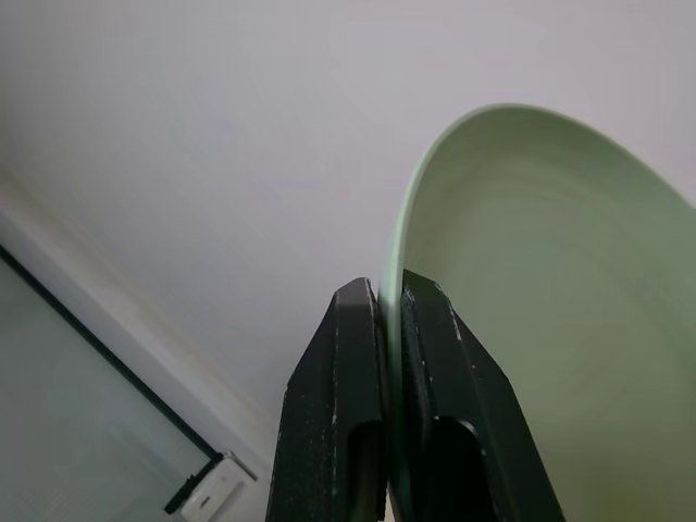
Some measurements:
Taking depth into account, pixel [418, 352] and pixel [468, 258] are 69 millimeters apart.
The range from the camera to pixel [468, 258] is 131 millimeters.
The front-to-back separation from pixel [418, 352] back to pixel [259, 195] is 812 millimeters.
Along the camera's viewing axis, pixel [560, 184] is 164 millimeters out.
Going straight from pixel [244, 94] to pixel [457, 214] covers 747 millimeters.
